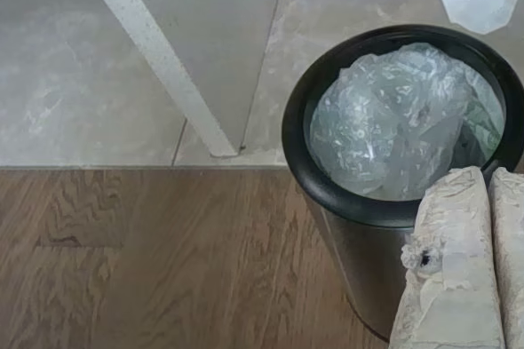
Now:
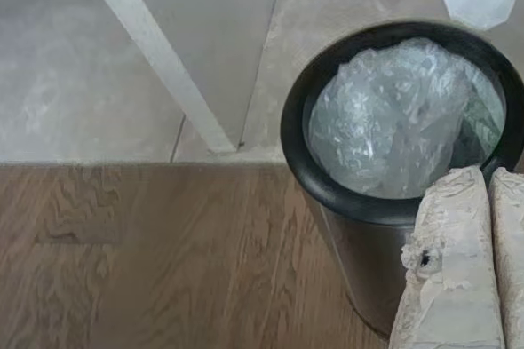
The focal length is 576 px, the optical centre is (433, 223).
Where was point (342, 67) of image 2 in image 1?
[343, 70]
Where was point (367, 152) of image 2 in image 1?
[368, 155]
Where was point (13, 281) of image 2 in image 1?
[15, 285]
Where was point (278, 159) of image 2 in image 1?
[279, 162]
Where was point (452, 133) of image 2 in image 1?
[452, 136]
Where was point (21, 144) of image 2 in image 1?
[23, 148]
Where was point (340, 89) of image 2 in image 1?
[341, 92]
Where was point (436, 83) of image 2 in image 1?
[436, 86]
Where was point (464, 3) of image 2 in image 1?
[464, 8]
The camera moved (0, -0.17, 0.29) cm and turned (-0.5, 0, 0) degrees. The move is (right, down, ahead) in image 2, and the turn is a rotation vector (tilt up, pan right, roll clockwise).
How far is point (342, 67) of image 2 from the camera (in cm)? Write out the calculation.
Same point in image 1: (343, 70)
Lens distortion: small
With the camera's turn undone = (343, 70) rotated by (0.5, 0, 0) degrees = (343, 65)
Disparity in y = 65 - 67 = -2 px, too small to triangulate
Estimated depth: about 51.5 cm
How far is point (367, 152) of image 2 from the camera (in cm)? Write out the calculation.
Same point in image 1: (368, 155)
Lens distortion: small
With the camera's turn undone = (368, 155) rotated by (0.5, 0, 0) degrees = (368, 150)
Disparity in y = 150 - 152 = -2 px, too small to triangulate
Estimated depth: about 46.6 cm
